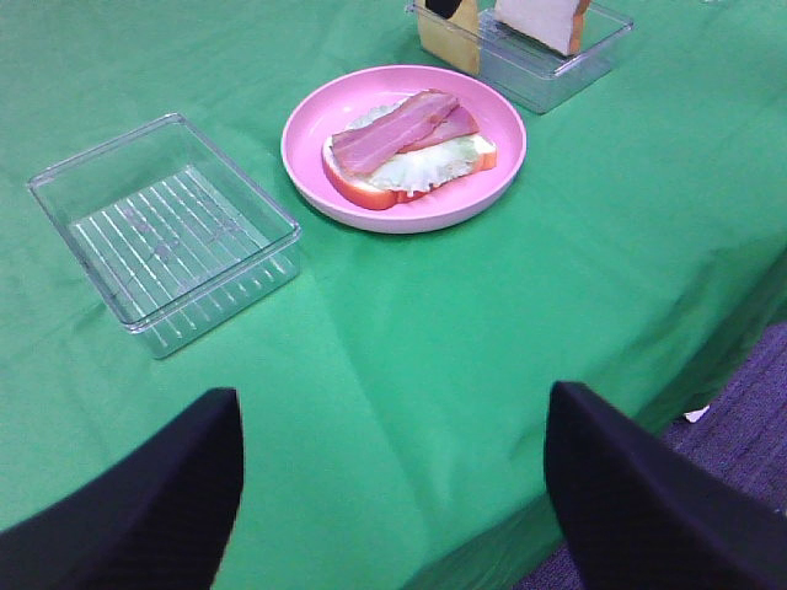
Which way is the green cloth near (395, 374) from the fingertips, left or right, and how far?
Answer: 0.6 centimeters right
Can you see if the bacon strip near (362, 150) is left of the fingertips?
(A) Yes
(B) No
Answer: A
Is the gripper going to be short of the bacon strip near (362, 150) even after moving 93 centimeters in the direction it points?
(A) No
(B) Yes
Answer: A
the depth at the green cloth?
(A) 40.7 centimeters
(B) 26.9 centimeters
Answer: A
